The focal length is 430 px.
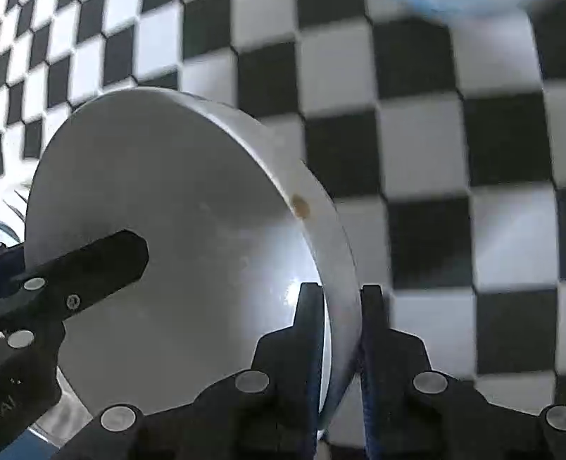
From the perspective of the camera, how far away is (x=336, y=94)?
204 mm

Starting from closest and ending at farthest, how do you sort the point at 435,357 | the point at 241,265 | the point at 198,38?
the point at 241,265 → the point at 435,357 → the point at 198,38

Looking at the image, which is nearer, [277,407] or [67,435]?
[277,407]

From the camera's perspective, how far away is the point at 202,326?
17.5cm

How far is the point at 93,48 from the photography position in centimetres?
28.2

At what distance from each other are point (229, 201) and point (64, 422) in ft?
0.779

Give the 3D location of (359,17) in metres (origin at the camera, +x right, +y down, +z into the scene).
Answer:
(0.036, -0.105, 0.195)

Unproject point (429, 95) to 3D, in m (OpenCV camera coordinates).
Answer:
(0.067, -0.061, 0.184)

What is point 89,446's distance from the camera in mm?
67

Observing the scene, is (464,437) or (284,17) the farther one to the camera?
(284,17)

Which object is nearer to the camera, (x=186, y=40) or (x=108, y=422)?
(x=108, y=422)

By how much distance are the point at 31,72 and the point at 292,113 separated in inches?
10.56

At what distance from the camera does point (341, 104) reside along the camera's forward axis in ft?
0.668

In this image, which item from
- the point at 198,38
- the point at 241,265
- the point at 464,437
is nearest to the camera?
the point at 464,437

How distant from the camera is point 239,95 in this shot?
0.228 metres

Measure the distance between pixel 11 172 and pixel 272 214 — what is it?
0.315 m

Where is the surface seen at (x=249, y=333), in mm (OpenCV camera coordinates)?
(-14, 41, 168)

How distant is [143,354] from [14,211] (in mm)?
178

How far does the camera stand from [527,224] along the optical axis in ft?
0.558

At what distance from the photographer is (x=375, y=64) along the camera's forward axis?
0.636 ft

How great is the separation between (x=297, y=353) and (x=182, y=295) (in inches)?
3.57

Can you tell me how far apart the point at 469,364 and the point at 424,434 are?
134 millimetres

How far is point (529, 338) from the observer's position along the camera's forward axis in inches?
6.82
